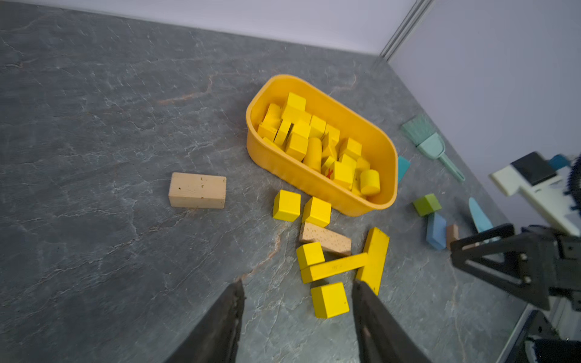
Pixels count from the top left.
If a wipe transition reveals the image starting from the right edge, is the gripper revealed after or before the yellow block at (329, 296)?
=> After
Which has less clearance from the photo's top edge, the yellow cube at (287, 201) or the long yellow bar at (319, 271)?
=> The yellow cube
